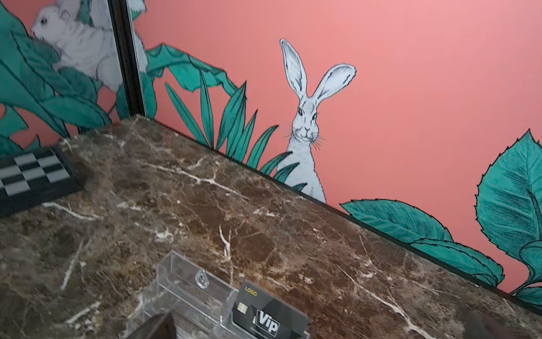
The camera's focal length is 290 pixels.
What's the camera depth reading for point (506, 158)?
A) 41.9 cm
B) 23.8 cm
A)
What distance separates point (377, 138) from the camera?
A) 104.0 cm
B) 389.7 cm
C) 201.3 cm
D) 53.7 cm
D)
From this vantage point, how far off is point (440, 139)?
A) 33.4 cm
B) 46.8 cm
B)
the depth at point (350, 119)?
A) 22.8 cm
B) 55.6 cm
C) 14.6 cm
D) 35.6 cm
B)
What's the depth of point (514, 113) in this frame?
A) 17.7 cm
B) 39.0 cm
C) 85.7 cm
B)
